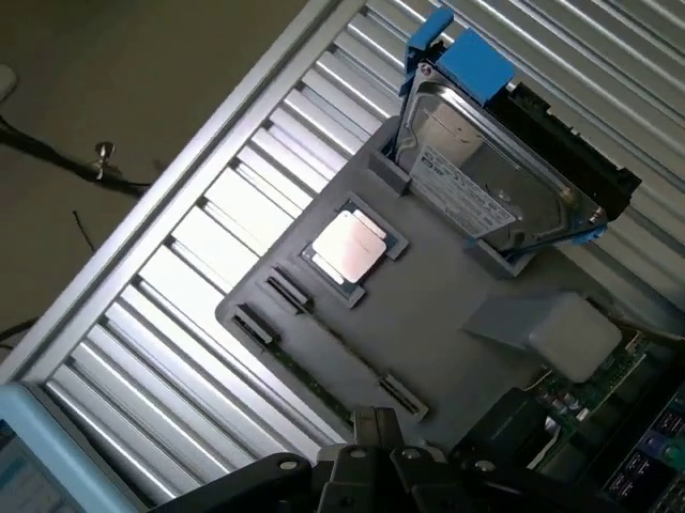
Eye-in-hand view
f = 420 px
Range to the ram seen at [309, 374], in millimetres? No need to be exact. Answer: 306 millimeters
distance camera the spot at [650, 196]
I need it in millimetres. No need to be exact. Answer: 319 millimeters
The spot at [123, 394] vs the spot at [484, 155], which is nearer the lens? Answer: the spot at [484, 155]
How much distance separates the camera from the spot at [455, 429], in millimetres? No need to be exact. Answer: 299 millimeters
